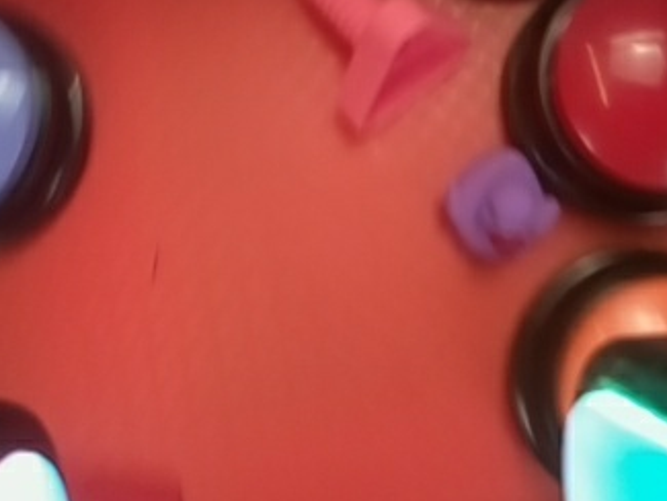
Operator: From this vantage point, how far off is the bolt seen at (x=372, y=46) (centimeters)? Digits only.
Robot: 19.7
Operator: From this vantage point, how far off is the spot at pixel (x=245, y=132) (centimeters)? Digits only.
Robot: 23.5
Operator: From this vantage point, how far off is the spot at pixel (x=487, y=101) (centimeters)? Digits only.
Robot: 23.4
